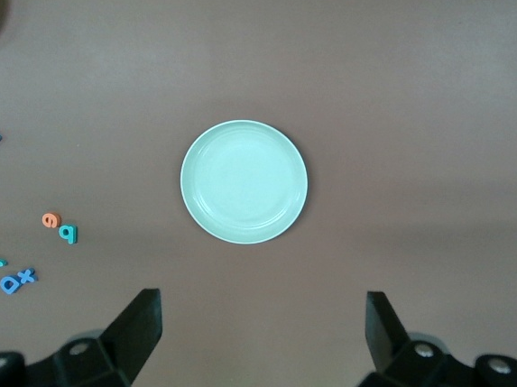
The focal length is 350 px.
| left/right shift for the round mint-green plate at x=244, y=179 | left 5.8 centimeters |
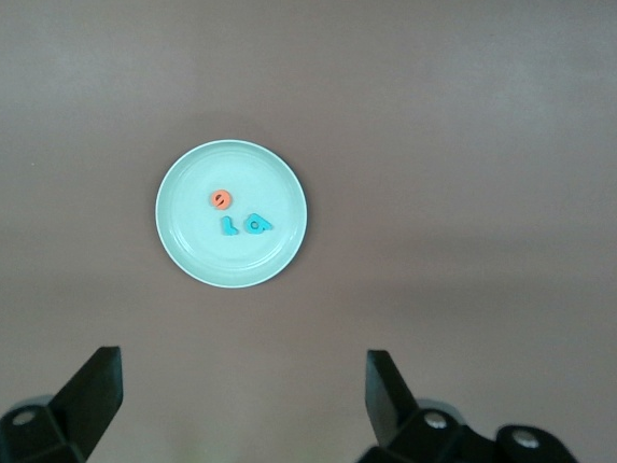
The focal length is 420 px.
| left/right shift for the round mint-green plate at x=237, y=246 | left 3.7 centimeters |
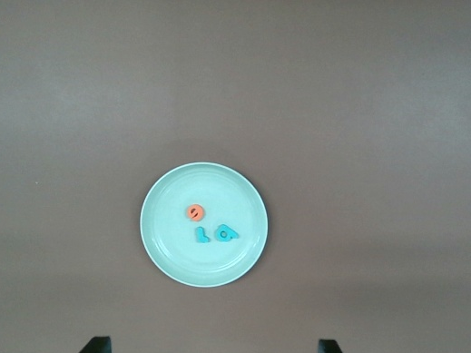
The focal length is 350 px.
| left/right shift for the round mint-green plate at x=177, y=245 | left 8.8 centimeters |
